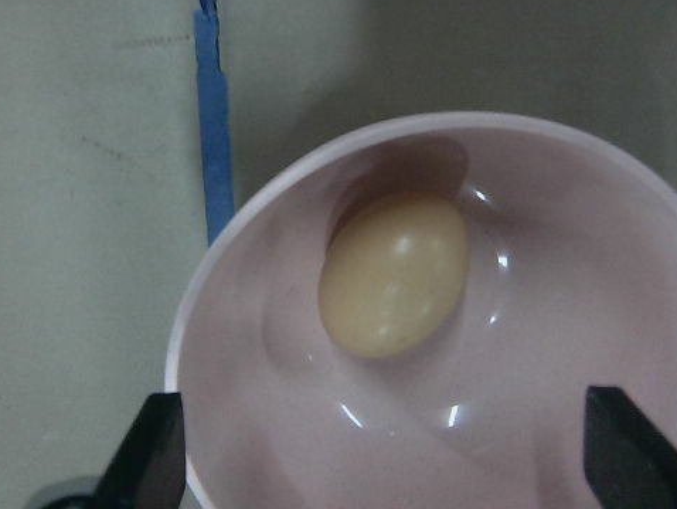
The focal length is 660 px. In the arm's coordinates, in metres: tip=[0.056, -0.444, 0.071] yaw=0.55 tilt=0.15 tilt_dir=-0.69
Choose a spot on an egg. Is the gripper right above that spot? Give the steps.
Egg: at (391, 282)
Going straight down, the gripper lands at: (364, 332)
Offset right in the image ≈ 0.008 m
Offset up in the image ≈ 0.015 m
Image right, in the arm's axes = (cos(yaw), sin(yaw)) = (cos(0.55), sin(0.55)) = (0.853, 0.523)
Image up, in the arm's axes = (-sin(yaw), cos(yaw)) = (-0.523, 0.853)
Move = offset right × image right + offset up × image up = 0.008 × (0.853, 0.523) + 0.015 × (-0.523, 0.853) = (-0.001, 0.017) m
Target = tip + move = (0.056, -0.444) + (-0.001, 0.017) = (0.055, -0.427) m
Length of the move = √((-0.001)² + 0.017²) = 0.017 m
Lined up (within 0.02 m)? 0.017 < 0.02, so yes
